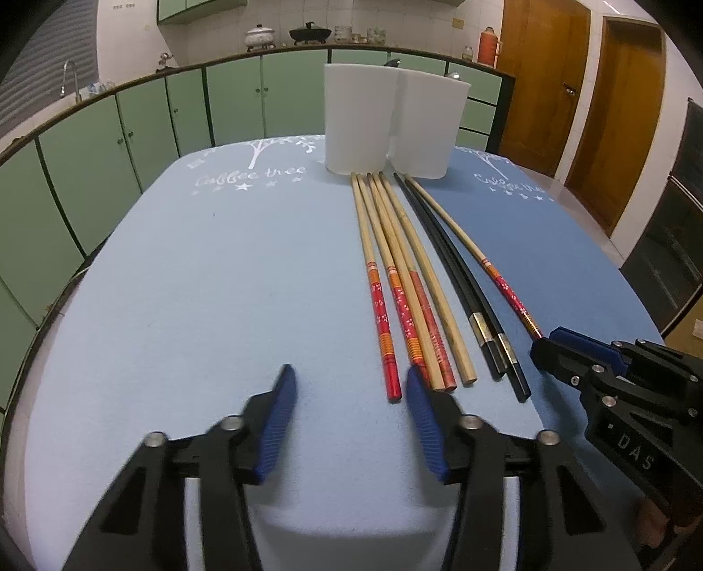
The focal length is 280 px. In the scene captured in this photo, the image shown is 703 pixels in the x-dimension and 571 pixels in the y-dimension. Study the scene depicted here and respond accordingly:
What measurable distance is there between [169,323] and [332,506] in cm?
13.6

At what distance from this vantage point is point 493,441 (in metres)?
0.06

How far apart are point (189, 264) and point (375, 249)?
13.8 centimetres

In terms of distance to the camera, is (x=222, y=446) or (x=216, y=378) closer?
(x=222, y=446)

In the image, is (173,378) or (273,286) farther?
(273,286)

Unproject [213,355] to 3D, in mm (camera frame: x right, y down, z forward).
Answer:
(-74, 36, 129)

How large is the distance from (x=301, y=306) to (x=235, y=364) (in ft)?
0.17

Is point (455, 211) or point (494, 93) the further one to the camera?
point (494, 93)

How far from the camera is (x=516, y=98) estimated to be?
1.62m

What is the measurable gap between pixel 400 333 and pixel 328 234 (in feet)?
0.32

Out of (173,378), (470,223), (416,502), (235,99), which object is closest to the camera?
(416,502)

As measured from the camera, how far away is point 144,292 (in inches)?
6.14

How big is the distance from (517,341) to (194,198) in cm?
31.3

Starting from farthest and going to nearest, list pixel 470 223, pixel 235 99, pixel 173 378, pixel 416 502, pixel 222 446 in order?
pixel 235 99 > pixel 470 223 > pixel 173 378 > pixel 416 502 > pixel 222 446

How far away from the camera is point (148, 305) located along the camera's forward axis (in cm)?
14.8

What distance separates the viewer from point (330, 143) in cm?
26.2

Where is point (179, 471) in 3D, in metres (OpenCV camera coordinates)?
(-0.053, 0.056, 0.057)

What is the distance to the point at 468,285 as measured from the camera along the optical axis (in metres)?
0.17

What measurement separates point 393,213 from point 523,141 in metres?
2.61

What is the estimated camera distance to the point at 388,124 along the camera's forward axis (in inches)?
9.71

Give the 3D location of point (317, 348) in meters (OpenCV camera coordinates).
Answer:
(-0.018, 0.032, 0.137)

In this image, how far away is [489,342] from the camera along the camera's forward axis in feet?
0.45

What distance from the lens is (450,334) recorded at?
141 mm
